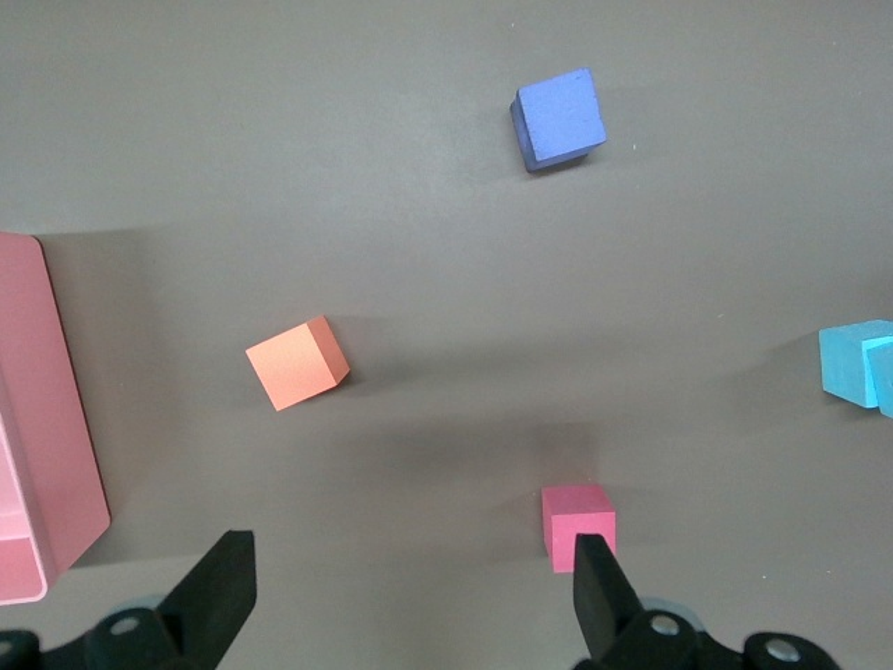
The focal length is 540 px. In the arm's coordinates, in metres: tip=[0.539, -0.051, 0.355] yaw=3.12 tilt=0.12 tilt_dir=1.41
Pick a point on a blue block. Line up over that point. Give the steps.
Blue block: pixel (556, 117)
Spot straight below the gripper: (446, 329)
Gap right in the image ≈ 0.093 m
Gap up in the image ≈ 0.179 m
Image right, in the arm's axes = (cos(yaw), sin(yaw)) = (cos(3.12), sin(3.12)) = (-1.000, 0.022)
Image up, in the arm's axes = (-sin(yaw), cos(yaw)) = (-0.022, -1.000)
Move = gap right × image right + gap up × image up = 0.093 × (-1.000, 0.022) + 0.179 × (-0.022, -1.000) = (-0.097, -0.177) m
Target = tip + move = (0.539, -0.051) + (-0.097, -0.177) = (0.442, -0.228) m
Length of the move = √((-0.097)² + (-0.177)²) = 0.202 m
Lined up before moving (within 0.02 m)? 0.202 ≥ 0.02, so no
